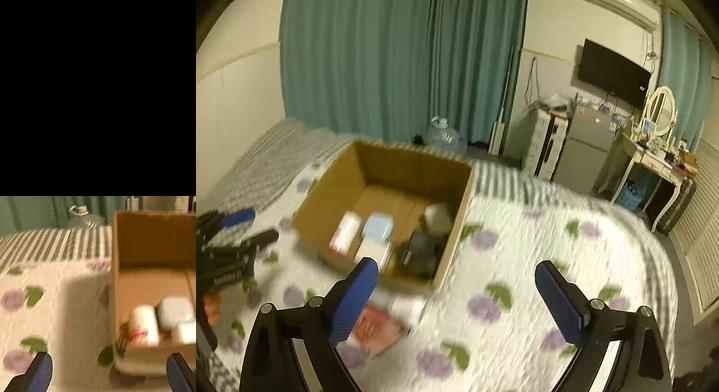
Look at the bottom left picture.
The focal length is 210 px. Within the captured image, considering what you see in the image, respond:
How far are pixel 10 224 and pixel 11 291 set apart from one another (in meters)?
1.230

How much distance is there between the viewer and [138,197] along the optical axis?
6.296 feet

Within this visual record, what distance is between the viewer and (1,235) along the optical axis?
1.265 meters

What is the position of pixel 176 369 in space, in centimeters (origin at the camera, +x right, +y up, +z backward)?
(3.9, -3.7, -9.5)

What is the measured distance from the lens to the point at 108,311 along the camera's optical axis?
0.313m

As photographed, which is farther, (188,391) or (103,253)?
(103,253)

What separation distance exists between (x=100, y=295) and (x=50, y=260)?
0.451 ft

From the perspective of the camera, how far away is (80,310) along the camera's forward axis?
31.5 cm

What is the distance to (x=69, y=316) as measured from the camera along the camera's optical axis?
1.008 feet

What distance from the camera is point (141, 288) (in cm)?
32.3

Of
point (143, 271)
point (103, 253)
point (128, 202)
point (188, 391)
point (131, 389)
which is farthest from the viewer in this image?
point (128, 202)

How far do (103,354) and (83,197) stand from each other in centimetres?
206.5

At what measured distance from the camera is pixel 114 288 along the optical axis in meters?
0.196

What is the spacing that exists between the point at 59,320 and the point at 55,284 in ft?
0.239

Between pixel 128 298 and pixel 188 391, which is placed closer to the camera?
pixel 188 391

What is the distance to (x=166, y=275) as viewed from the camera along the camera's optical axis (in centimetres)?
33.4

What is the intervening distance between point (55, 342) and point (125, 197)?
200.9cm

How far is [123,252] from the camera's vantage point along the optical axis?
1.058 ft

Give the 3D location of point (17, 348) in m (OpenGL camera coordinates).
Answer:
(-0.113, -0.074, -0.274)

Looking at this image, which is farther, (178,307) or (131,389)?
(178,307)

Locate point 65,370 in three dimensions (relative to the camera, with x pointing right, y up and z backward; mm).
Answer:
(-42, -96, -254)

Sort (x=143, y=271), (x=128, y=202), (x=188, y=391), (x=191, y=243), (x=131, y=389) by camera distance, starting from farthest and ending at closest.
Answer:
(x=128, y=202)
(x=143, y=271)
(x=191, y=243)
(x=131, y=389)
(x=188, y=391)

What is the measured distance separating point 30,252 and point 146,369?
337mm
